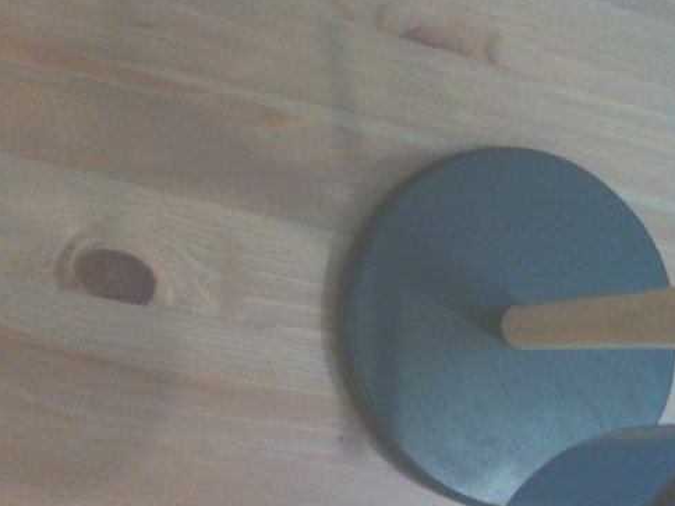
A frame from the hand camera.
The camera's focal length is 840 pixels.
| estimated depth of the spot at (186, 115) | 13.6 in |
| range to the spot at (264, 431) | 13.4 in |
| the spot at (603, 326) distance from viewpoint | 11.2 in |
